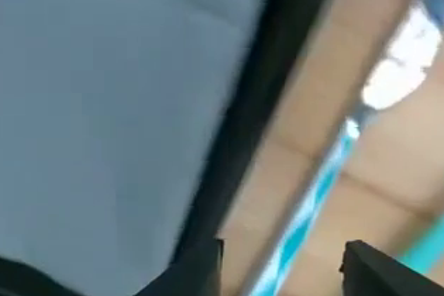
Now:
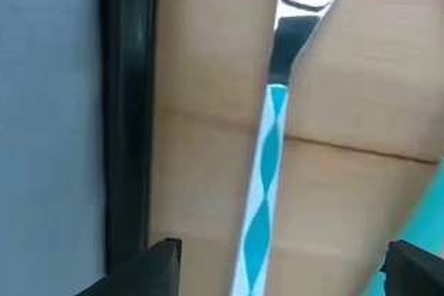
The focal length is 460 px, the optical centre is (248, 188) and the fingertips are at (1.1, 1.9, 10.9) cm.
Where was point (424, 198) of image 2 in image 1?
[420, 242]
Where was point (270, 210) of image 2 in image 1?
[311, 222]
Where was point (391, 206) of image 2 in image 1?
[391, 241]
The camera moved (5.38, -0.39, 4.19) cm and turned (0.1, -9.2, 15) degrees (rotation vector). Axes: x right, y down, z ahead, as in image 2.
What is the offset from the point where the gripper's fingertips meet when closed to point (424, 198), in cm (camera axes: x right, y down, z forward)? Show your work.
Match in image 1: (420, 242)
Lens distortion: small
With the camera's turn undone = (420, 242) rotated by (-0.1, 9.2, -15) degrees = (519, 187)
Disparity in x = 519 - 424 = 95 px
Pixels from centre = 519 - 248 = 271 px
Depth = (focal length * move right - pixels from centre * move ahead) / disparity = (460 * 5.38 - 271 * 4.19) / 95 = (2474.8 - 1135.49) / 95 = 1339.31 / 95 = 14.1 cm
Right of the camera = (x - centre x) * depth / focal length = (424 - 248) * 14.1 / 460 = 5.4 cm
Down from the camera = (y - centre y) * depth / focal length = (198 - 188) * 14.1 / 460 = 0.3 cm
From the fingertips = (right, down, depth) - fingertips = (5.4, 0.3, 14.1) - (1.1, 1.9, 10.9) = (4.3, -1.6, 3.2) cm
Is that point where the fingertips would close? no
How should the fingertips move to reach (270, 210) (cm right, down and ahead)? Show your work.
Match in image 1: (311, 222)
Lens distortion: small
With the camera's turn undone = (311, 222) rotated by (-0.1, 9.2, -15) degrees = (395, 196)
Disparity in x = 395 - 270 = 125 px
Pixels from centre = 395 - 248 = 147 px
Depth = (focal length * move right - pixels from centre * move ahead) / disparity = (460 * 5.38 - 147 * 4.19) / 125 = (2474.8 - 615.93) / 125 = 1858.87 / 125 = 14.9 cm
Right of the camera = (x - centre x) * depth / focal length = (270 - 248) * 14.9 / 460 = 0.7 cm
Down from the camera = (y - centre y) * depth / focal length = (210 - 188) * 14.9 / 460 = 0.7 cm
From the fingertips = (right, down, depth) - fingertips = (0.7, 0.7, 14.9) - (1.1, 1.9, 10.9) = (-0.4, -1.2, 4.0) cm
Is that point where the fingertips would close? no
